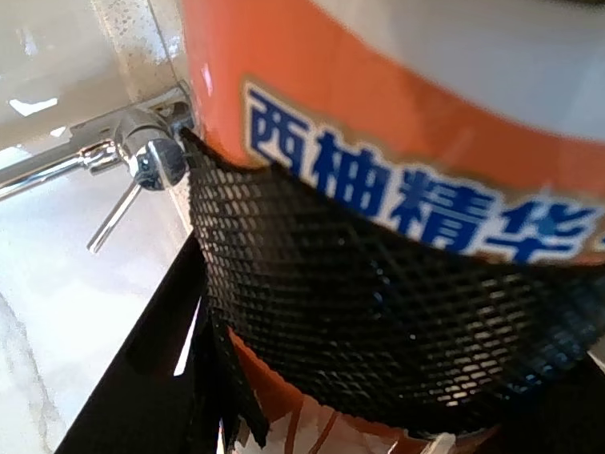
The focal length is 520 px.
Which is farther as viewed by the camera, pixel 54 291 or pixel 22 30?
pixel 54 291

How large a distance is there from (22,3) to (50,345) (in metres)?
0.375

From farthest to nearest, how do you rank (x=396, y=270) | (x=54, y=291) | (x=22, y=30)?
(x=54, y=291) → (x=22, y=30) → (x=396, y=270)

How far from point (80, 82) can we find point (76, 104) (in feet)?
0.068

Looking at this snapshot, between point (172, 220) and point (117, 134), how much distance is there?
0.181 metres

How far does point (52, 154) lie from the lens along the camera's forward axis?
0.434 m

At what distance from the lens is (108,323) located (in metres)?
0.625

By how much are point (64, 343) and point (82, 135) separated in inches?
11.61

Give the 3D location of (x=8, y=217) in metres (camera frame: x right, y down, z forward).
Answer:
(-0.293, -0.009, 0.507)

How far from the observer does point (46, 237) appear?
1.760 feet

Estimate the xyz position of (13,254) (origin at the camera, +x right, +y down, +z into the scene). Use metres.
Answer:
(-0.300, 0.028, 0.527)

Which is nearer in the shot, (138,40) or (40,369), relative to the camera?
(138,40)

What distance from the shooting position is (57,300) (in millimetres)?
576

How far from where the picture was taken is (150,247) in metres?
0.600

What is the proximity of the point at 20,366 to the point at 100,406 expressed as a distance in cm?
61.2

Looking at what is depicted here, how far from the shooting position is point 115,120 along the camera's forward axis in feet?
1.443

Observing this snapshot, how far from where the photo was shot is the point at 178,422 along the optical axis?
7.6 cm

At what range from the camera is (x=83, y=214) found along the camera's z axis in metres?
0.543

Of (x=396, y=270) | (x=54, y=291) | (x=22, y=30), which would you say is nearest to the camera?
(x=396, y=270)

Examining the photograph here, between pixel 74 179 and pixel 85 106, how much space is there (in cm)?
7.8

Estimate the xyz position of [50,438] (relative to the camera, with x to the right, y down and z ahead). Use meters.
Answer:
(-0.330, 0.277, 0.657)

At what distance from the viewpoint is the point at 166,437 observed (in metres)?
0.074
